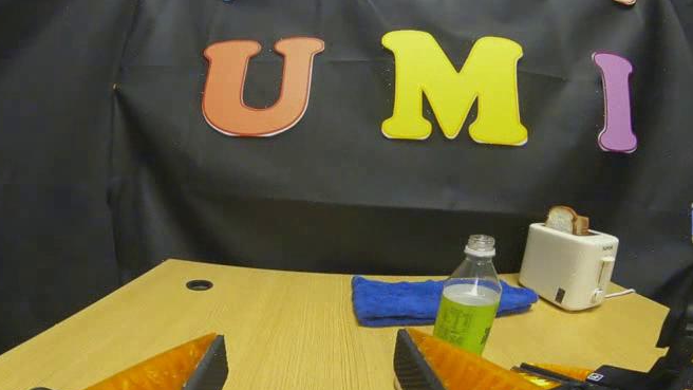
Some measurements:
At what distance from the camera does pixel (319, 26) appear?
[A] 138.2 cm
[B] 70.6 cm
B
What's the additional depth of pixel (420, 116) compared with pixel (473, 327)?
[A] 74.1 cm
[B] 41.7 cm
B
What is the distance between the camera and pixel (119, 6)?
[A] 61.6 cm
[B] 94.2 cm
A
